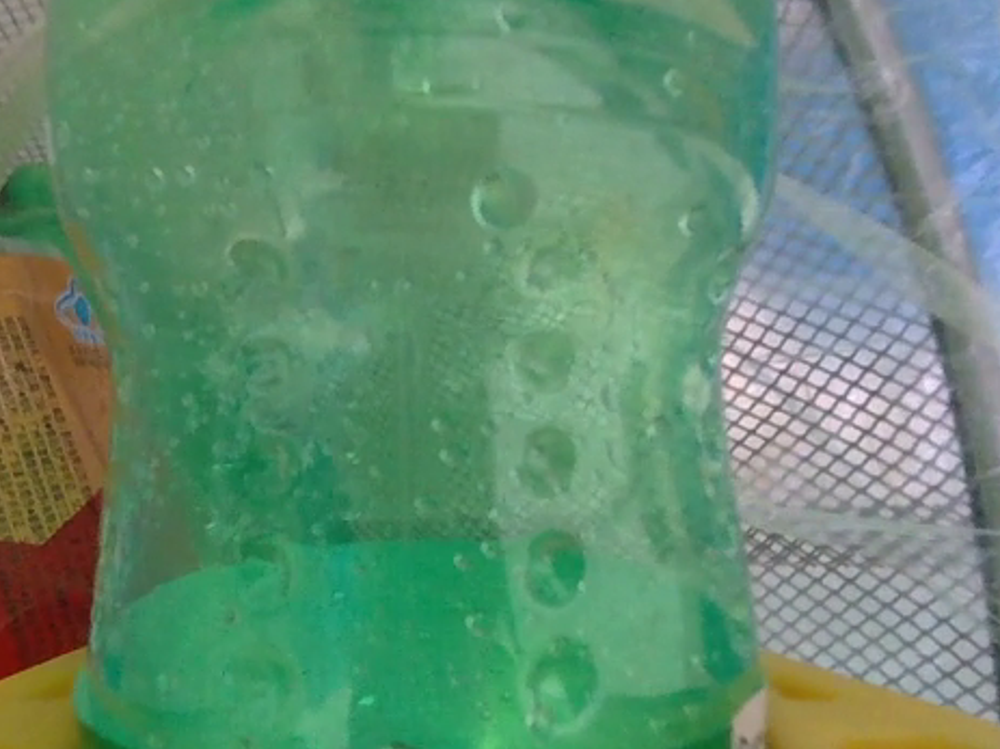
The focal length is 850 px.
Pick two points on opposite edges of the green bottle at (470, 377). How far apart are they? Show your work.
Physical span ≈ 5.4 cm
Edge pixels: (115, 377), (718, 377)
Apparent span = 718 - 115 = 603 px
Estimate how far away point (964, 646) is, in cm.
13.2
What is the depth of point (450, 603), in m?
0.06
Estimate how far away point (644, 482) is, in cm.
6.8
